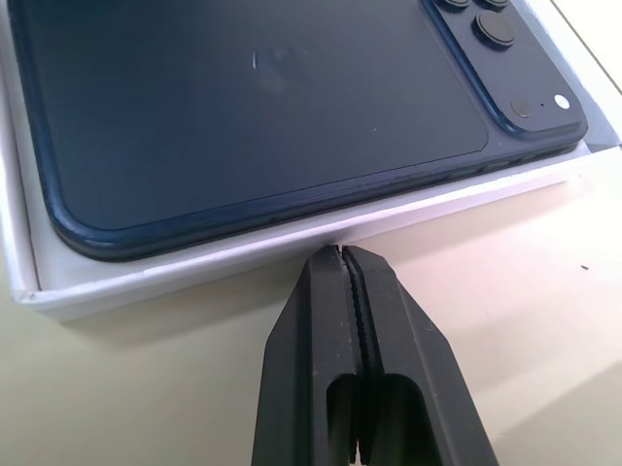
(1) Note to self: check how much farther the spot at (533, 89) is from the camera than the spot at (121, 349). (Unit: centimetres) Return JSON.
Solution: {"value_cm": 3.7}
(2) Let me know the depth of the spot at (159, 363). (Unit: centimetres) Return JSON.
Solution: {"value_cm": 8.9}
(3) Let me know the depth of the spot at (94, 320). (Unit: centimetres) Return JSON.
Solution: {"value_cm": 8.9}
(4) i need the depth for the spot at (146, 221)
(Unit: centimetres) Return JSON.
Solution: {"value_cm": 7.4}
(5) please estimate depth for the spot at (327, 219)
(Unit: centimetres) Return JSON.
Solution: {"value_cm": 9.0}
(6) Estimate how far from the lens the spot at (540, 161) is. (Unit: centimetres) Return JSON.
Solution: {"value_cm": 12.3}
(7) Now find how far the spot at (121, 349) is from the spot at (94, 320). (Unit: centimetres) Return JSON.
Solution: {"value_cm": 0.9}
